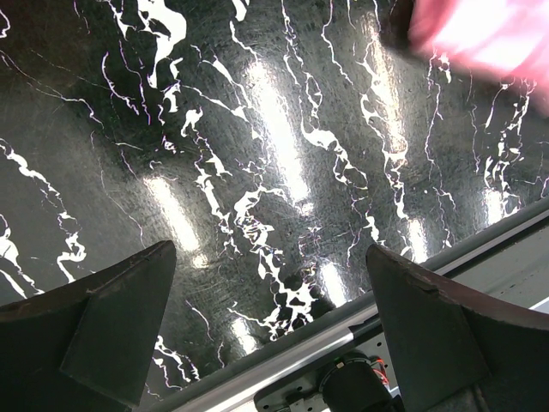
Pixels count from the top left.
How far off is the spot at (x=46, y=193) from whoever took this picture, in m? The camera is 0.227 meters from the spot at (x=46, y=193).
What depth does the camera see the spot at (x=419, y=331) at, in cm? Maybe 9.8 centimeters.
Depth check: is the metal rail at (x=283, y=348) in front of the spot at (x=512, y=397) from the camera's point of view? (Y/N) N
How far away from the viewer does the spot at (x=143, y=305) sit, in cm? About 11.4 centimeters.
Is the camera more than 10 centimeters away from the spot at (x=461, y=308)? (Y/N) N
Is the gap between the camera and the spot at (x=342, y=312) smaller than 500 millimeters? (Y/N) Y
